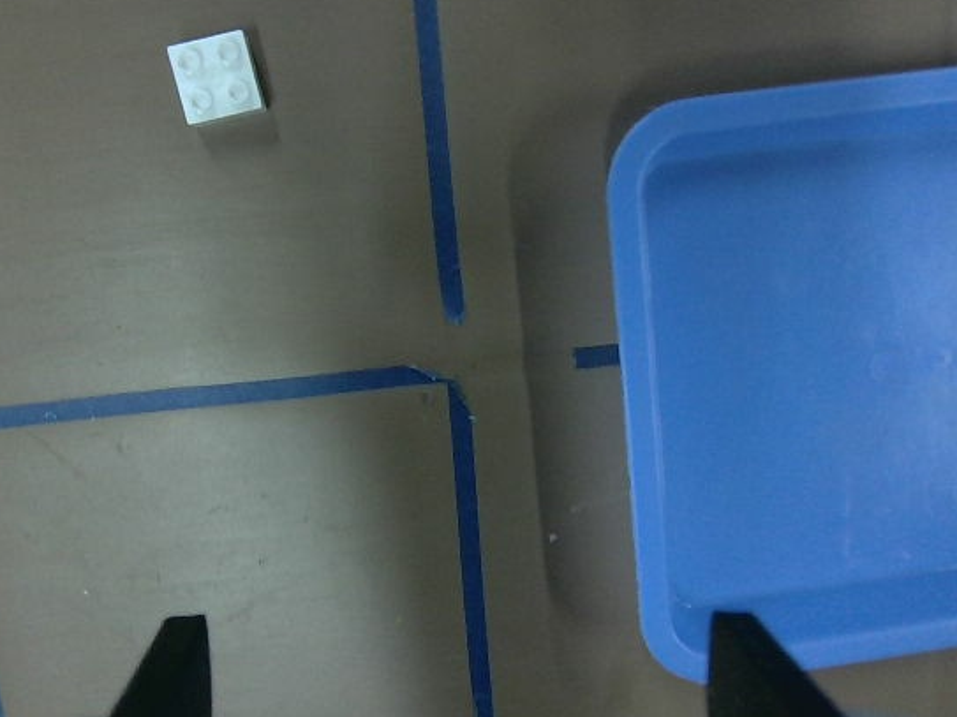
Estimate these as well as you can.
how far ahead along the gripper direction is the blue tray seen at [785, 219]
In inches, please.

7.1 inches

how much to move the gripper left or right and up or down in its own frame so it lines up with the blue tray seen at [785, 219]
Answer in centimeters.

Right: 14.5 centimeters and up: 8.4 centimeters

